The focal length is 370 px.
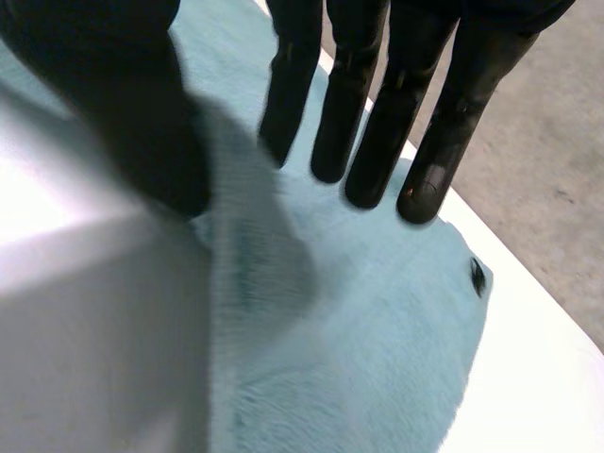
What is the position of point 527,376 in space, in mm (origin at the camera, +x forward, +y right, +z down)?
(394, 245, 164)

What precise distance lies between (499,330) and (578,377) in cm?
12.4

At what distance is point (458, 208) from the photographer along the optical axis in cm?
57.4

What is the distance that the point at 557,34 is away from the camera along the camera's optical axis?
499mm

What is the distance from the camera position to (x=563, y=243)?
21.68 inches

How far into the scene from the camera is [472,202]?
599mm

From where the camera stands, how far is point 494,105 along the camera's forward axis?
55.3cm

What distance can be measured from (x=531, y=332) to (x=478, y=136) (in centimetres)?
29.6

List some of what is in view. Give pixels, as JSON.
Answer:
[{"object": "towel", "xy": [377, 359]}]

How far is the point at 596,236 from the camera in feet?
1.73

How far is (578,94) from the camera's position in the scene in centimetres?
50.2

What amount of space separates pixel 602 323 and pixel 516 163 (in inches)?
10.63

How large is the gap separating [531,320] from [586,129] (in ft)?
0.90

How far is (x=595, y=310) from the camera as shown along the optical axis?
550 millimetres

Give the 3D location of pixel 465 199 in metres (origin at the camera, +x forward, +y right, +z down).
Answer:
(0.602, 0.271, -0.039)
